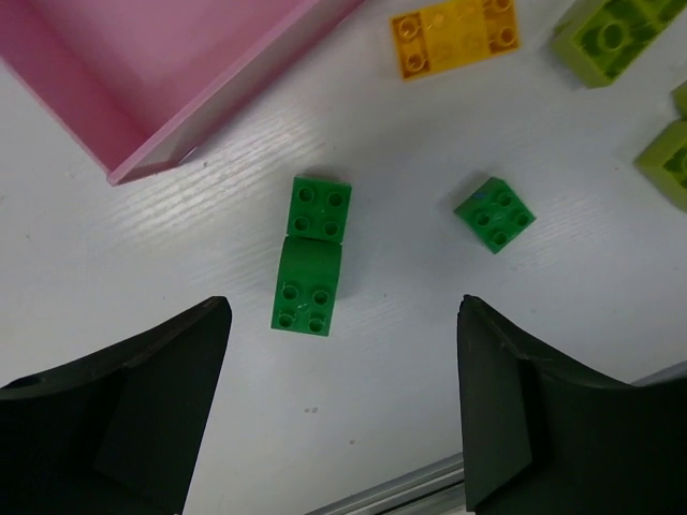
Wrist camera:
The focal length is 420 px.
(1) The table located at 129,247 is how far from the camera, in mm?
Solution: About 259 mm from the camera.
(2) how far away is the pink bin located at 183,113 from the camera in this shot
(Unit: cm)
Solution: Roughly 16.7 cm from the viewpoint.
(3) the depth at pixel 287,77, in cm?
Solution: Close to 23.4 cm.
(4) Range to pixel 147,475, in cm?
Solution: Maybe 9.1 cm.
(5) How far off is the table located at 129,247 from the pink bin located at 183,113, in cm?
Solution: That's roughly 12.5 cm.
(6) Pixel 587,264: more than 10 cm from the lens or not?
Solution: Yes
